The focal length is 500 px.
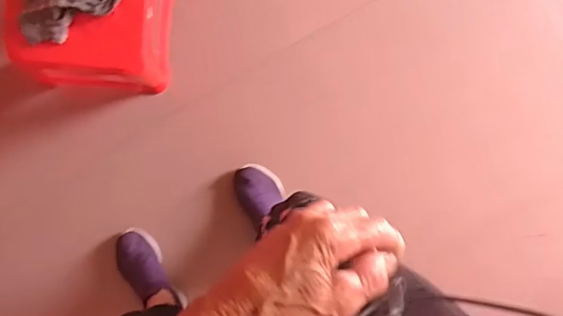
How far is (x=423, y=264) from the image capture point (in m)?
1.69

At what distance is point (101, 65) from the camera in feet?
2.91

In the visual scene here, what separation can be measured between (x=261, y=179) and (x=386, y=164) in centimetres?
65.5

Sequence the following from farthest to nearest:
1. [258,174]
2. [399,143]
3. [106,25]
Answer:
[399,143], [258,174], [106,25]

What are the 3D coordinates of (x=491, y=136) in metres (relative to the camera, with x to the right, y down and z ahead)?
(0.676, -0.073, 1.700)

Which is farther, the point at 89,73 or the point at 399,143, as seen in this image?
the point at 399,143

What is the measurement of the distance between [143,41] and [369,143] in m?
0.94

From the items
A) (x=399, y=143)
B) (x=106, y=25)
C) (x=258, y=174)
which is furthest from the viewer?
(x=399, y=143)

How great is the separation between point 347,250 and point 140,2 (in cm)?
70.7

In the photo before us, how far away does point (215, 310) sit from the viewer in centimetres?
28.5

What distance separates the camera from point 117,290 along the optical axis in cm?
117.9

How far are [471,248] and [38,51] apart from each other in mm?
1420

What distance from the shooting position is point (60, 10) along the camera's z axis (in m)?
0.80

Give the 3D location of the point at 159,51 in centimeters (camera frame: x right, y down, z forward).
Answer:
(-25.7, -22.4, 102.0)

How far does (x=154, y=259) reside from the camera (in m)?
1.14

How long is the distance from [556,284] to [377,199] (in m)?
0.62

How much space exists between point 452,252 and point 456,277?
0.09 meters

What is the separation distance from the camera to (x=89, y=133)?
3.869ft

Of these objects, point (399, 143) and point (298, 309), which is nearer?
point (298, 309)

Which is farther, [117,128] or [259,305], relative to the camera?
[117,128]

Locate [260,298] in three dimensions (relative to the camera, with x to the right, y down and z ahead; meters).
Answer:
(-0.012, 0.078, 0.284)

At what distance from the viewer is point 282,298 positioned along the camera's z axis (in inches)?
11.18

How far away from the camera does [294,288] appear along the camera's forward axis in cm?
28.7
